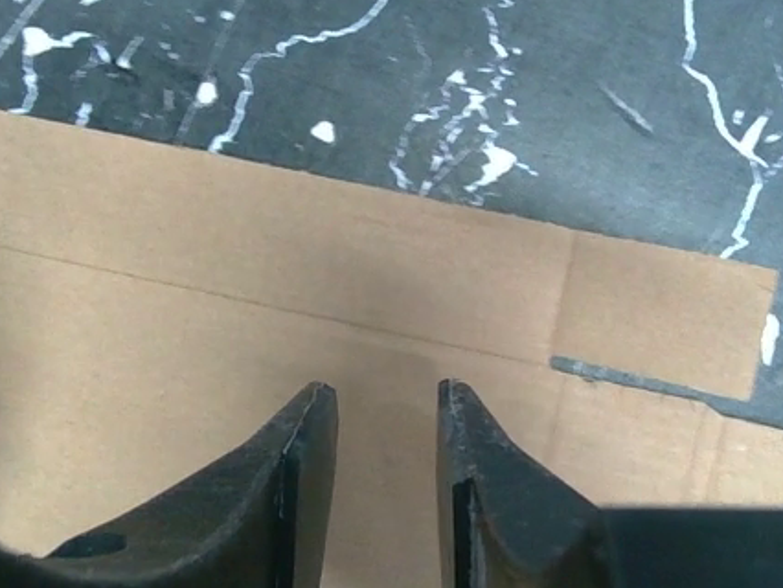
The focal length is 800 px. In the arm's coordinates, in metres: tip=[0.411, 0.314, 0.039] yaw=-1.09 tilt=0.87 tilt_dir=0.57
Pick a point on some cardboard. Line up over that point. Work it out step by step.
Cardboard: at (39, 298)
Where the gripper would land: (393, 388)
Error right in the picture ≈ -0.078 m
Error up in the picture ≈ 0.019 m
Picture right, in the arm's axes = (cos(yaw), sin(yaw)) = (cos(-1.09), sin(-1.09)) = (0.462, -0.887)
Picture up, in the arm's axes = (-sin(yaw), cos(yaw)) = (0.887, 0.462)
Move = error right × picture right + error up × picture up = -0.078 × (0.462, -0.887) + 0.019 × (0.887, 0.462) = (-0.019, 0.078) m
Target = tip + move = (0.411, 0.314) + (-0.019, 0.078) = (0.392, 0.392) m
Distance to move = √((-0.019)² + 0.078²) = 0.080 m
Lined up before the move (within 0.02 m)? 0.080 ≥ 0.02, so no
